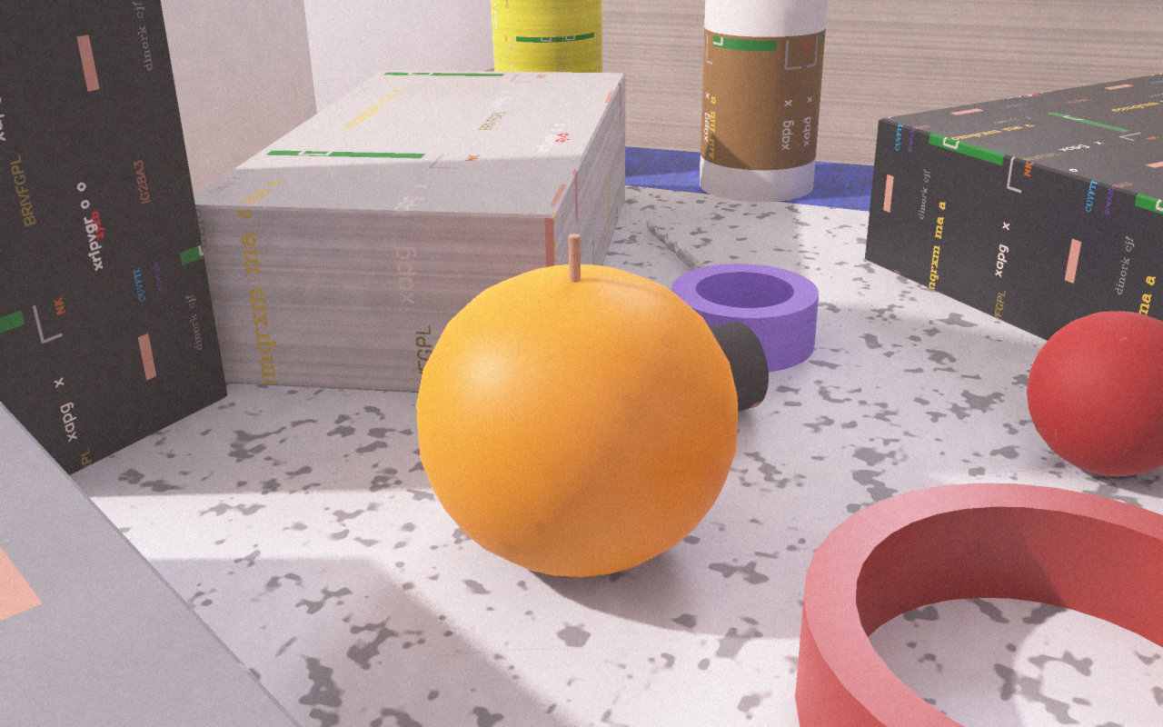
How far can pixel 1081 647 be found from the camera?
23.4 centimetres

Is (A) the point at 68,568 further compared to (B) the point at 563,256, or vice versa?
(B) the point at 563,256

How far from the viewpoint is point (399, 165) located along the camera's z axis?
1.188 feet

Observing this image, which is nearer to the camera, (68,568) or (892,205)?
(68,568)

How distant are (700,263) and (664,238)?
0.03 metres

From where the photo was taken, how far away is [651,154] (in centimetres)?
59.3

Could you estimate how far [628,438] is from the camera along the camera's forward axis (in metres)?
0.22

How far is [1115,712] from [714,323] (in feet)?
0.55

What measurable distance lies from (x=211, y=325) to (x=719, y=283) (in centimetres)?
16.5

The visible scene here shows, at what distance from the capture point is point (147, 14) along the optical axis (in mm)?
291

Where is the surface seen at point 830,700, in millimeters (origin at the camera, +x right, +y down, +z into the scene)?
(44, 59, 196)

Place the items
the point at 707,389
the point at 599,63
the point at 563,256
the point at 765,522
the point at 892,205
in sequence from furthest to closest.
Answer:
the point at 599,63 → the point at 892,205 → the point at 563,256 → the point at 765,522 → the point at 707,389

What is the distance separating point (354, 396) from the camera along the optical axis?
0.34m

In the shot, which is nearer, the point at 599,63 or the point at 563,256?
the point at 563,256

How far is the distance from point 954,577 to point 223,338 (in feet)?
0.73

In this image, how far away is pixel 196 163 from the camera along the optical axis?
75.66 inches

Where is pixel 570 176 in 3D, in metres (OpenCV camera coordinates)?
(-0.004, -0.058, 0.348)

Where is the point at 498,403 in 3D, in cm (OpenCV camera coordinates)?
(-1.7, 0.8, 22.5)

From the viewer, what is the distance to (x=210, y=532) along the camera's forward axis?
0.910ft

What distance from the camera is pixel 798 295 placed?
1.185 feet

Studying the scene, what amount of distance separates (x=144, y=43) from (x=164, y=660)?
0.22m

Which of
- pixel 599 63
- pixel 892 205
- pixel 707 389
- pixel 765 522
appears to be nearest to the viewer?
pixel 707 389

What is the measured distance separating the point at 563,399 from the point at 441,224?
0.374ft
